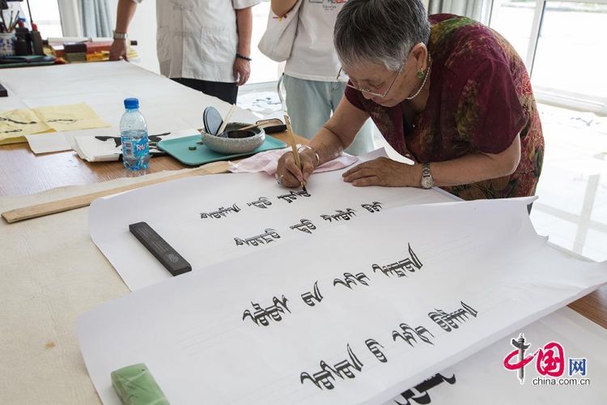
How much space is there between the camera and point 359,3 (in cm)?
101

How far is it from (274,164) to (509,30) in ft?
14.6

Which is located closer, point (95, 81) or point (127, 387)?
point (127, 387)

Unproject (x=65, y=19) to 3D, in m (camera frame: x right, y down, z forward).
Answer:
(-2.28, -1.75, 5.00)

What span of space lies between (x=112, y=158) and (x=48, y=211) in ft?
1.12

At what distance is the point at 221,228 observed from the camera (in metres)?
0.95

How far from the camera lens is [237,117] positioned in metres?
1.68

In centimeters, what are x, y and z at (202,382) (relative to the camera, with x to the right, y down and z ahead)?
(-11, 20, 59)

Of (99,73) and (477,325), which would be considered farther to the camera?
(99,73)

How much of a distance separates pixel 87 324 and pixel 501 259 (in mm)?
606

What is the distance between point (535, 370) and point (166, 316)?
0.46 m

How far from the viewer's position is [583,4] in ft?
15.1

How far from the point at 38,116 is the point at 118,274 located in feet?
3.70

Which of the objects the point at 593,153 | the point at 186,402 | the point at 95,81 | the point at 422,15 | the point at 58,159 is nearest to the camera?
the point at 186,402

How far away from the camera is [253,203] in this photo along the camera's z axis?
1.06m

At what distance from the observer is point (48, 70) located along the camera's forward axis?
2.47 metres

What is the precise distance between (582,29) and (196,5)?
4.78 metres

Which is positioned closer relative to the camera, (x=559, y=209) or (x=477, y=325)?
(x=477, y=325)

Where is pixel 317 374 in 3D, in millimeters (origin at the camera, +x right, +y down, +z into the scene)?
(16, 198, 600)

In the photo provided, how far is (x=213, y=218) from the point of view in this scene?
0.99 m

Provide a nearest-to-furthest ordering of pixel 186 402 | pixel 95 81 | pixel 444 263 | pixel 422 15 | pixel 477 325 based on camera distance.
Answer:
pixel 186 402
pixel 477 325
pixel 444 263
pixel 422 15
pixel 95 81

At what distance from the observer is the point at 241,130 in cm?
142

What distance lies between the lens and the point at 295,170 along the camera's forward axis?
3.69 ft
